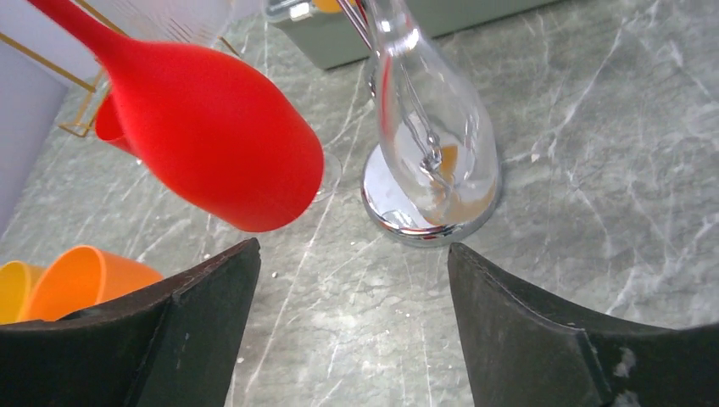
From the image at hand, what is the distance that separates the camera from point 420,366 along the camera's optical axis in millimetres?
321

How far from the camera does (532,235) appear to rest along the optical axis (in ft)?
1.080

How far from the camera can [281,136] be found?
0.610 feet

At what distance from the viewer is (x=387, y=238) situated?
0.382m

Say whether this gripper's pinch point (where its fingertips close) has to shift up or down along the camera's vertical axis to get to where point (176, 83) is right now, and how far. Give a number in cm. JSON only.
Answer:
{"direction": "up", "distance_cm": 6.7}

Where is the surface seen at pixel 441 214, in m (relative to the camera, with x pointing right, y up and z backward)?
(0.068, -0.012, -0.332)

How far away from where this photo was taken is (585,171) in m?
0.334

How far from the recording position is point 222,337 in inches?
4.37

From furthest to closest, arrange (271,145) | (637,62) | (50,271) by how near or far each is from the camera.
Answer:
(637,62), (50,271), (271,145)

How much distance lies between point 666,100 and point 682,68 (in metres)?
0.038

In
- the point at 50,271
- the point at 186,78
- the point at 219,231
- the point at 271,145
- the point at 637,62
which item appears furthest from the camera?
the point at 219,231

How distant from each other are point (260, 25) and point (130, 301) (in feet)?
2.126

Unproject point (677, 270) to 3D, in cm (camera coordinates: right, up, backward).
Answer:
(24.0, -5.2, -28.0)

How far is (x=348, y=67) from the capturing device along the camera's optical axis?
50.5 cm

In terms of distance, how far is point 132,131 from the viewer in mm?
155

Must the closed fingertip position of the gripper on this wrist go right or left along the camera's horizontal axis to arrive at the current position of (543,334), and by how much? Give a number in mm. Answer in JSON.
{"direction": "right", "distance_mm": 39}

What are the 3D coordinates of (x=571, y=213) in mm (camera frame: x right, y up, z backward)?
(182, -10, -324)

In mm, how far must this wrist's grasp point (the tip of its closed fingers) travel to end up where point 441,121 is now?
144

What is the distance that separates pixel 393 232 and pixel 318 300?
4.21 inches

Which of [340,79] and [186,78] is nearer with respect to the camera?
[186,78]

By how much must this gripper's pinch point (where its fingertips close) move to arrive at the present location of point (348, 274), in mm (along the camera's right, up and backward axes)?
(-13, -56, -233)

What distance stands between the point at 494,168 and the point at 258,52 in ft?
1.492

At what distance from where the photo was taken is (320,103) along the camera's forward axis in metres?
0.497

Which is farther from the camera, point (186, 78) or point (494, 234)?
point (494, 234)

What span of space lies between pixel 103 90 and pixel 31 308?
0.626m

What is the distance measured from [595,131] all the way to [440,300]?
21.6cm

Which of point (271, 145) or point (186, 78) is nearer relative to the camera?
point (186, 78)
